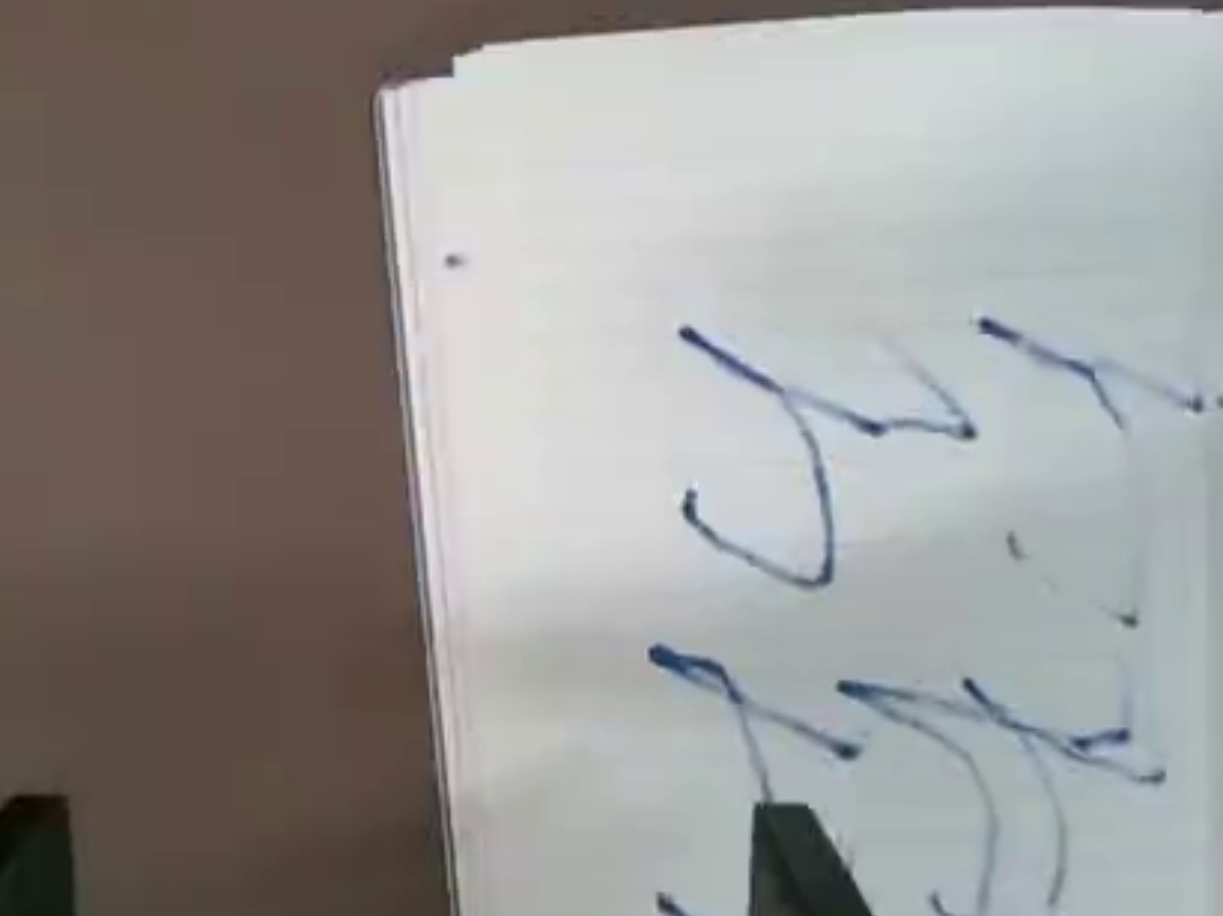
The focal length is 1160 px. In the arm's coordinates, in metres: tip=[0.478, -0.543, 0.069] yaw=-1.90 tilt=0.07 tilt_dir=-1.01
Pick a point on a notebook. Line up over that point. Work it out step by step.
Notebook: pixel (923, 395)
Spot straight below the gripper: (427, 679)
Offset right in the image ≈ 0.091 m
Offset up in the image ≈ 0.054 m
Image right, in the arm's axes = (cos(yaw), sin(yaw)) = (cos(-1.90), sin(-1.90)) = (-0.323, -0.946)
Image up, in the arm's axes = (-sin(yaw), cos(yaw)) = (0.946, -0.323)
Move = offset right · image right + offset up · image up = 0.091 · (-0.323, -0.946) + 0.054 · (0.946, -0.323) = (0.022, -0.104) m
Goal = tip + move = (0.478, -0.543) + (0.022, -0.104) = (0.500, -0.647) m
Distance to move = √(0.022² + (-0.104)²) = 0.106 m
Already lined up (within 0.02 m)? 0.106 ≥ 0.02, so no
